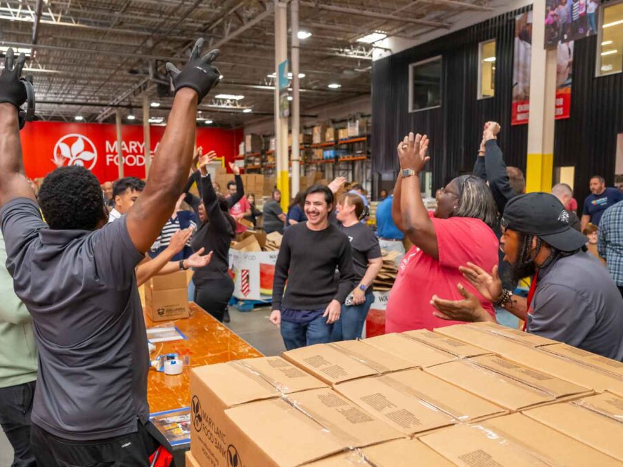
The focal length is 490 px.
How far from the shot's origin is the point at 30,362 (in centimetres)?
211

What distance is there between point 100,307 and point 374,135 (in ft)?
50.2

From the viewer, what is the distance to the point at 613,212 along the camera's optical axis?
487 cm

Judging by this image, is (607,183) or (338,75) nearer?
(607,183)

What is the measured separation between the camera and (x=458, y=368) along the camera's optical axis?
131cm

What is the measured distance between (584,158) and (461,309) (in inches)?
397

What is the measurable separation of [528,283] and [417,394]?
3.89m

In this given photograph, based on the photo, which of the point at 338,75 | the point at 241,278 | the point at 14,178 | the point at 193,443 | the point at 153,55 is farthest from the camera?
the point at 338,75

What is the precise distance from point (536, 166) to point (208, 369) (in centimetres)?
717

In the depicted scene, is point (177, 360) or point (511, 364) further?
point (177, 360)

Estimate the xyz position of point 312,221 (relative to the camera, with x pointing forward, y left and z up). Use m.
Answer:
(3.44, -0.01, 0.08)

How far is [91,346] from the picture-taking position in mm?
1475

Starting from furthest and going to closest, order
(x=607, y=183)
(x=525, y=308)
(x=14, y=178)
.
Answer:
(x=607, y=183) → (x=525, y=308) → (x=14, y=178)

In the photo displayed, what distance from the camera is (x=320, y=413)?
106 cm

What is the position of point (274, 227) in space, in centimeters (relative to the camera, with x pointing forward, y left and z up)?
(963, 74, 11)

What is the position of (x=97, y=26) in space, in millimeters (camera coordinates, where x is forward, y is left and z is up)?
(12300, 5473, 5304)

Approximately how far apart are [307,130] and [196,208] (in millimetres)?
19910

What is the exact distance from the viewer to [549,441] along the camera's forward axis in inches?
38.1

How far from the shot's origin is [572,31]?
218 inches

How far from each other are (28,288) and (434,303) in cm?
147

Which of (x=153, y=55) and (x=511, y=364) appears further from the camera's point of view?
(x=153, y=55)

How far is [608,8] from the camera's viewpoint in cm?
1005

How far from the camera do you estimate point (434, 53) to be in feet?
45.1
